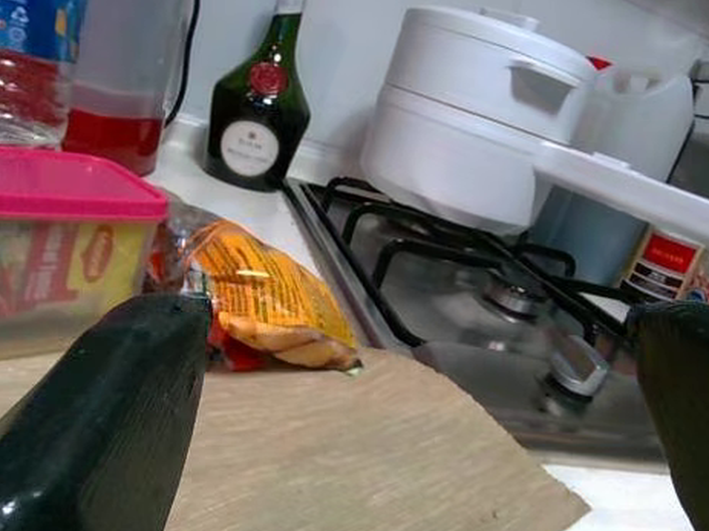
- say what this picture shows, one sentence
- A tilted view of a kitchen counter and gas hob from between two dark gripper fingers, with food packaging, bottles and white cookware around.
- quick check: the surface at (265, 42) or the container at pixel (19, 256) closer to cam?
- the container at pixel (19, 256)
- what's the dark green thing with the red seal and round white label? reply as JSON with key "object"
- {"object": "glass bottle"}
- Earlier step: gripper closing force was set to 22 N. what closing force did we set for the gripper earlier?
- 22 N
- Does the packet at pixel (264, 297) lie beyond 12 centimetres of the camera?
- yes
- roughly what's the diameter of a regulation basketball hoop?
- About 46 cm (18 inches)
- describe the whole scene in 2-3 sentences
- The camera looks across a kitchen counter at a tilt, with a dark gripper finger on each side. On the left are a pink-lidded clear tub, an orange food packet, containers of red liquid and a dark green bottle. On the right is a stainless steel gas hob with stacked white cookware on it and a large jug behind.
